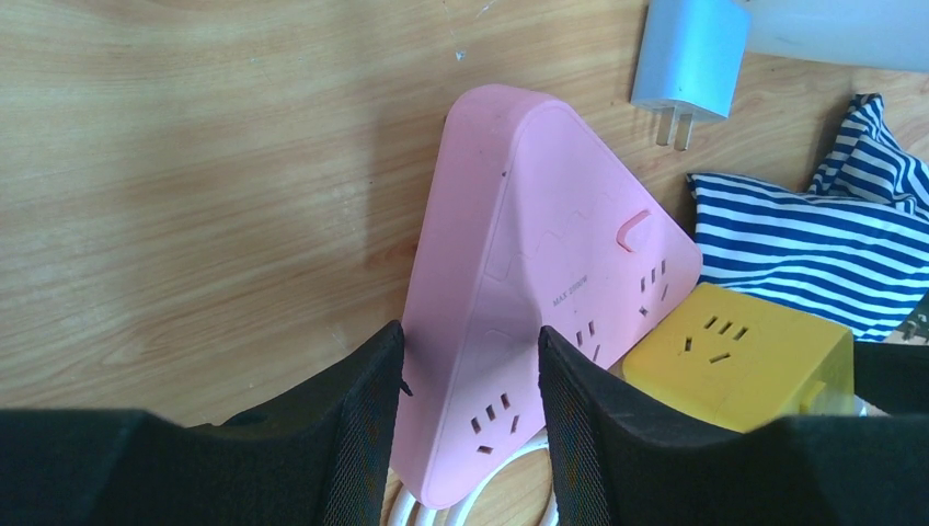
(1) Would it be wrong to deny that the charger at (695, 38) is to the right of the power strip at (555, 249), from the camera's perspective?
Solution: yes
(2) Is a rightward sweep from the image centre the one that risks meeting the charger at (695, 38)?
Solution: yes
